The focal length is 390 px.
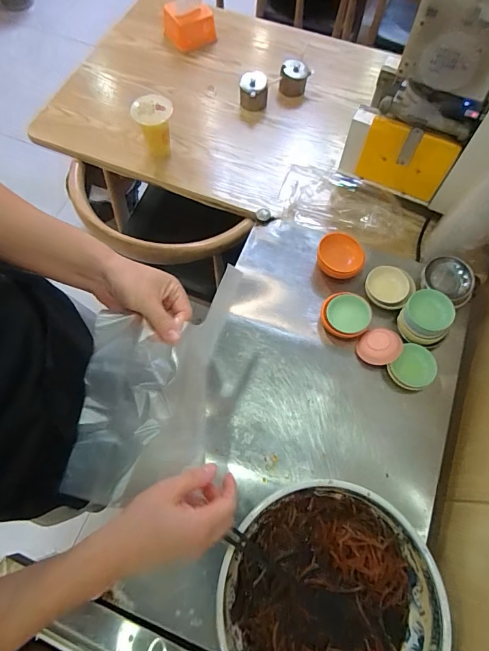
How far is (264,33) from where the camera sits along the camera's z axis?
1.187 m

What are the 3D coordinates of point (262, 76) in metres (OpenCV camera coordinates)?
(0.048, -0.661, 1.044)

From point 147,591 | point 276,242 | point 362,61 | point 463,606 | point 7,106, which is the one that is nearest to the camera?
point 463,606

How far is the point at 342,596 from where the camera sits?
22.77 inches

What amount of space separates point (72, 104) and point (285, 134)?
59.2cm

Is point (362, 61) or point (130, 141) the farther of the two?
point (362, 61)

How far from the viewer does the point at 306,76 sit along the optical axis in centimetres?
106.1

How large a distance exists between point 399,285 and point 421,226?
23.0cm

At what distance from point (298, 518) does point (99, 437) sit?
13.56 inches

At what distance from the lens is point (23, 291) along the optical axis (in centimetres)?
45.8

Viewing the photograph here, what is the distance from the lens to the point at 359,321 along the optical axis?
75.1 cm

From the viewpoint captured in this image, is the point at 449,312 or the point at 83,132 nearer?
the point at 449,312

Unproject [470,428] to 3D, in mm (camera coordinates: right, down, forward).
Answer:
(423, 193, 739)

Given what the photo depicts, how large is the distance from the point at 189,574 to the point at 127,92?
1179 millimetres

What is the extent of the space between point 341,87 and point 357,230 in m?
0.525

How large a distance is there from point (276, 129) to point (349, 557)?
38.71 inches

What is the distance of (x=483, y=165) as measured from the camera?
73.4cm

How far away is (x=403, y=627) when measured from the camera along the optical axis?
566 millimetres

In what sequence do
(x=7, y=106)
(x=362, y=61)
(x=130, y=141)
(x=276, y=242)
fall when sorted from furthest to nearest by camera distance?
(x=7, y=106)
(x=362, y=61)
(x=130, y=141)
(x=276, y=242)

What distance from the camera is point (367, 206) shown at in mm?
908

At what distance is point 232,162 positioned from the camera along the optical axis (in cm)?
100.2

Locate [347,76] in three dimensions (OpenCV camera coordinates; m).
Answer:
(0.297, -0.719, 1.139)
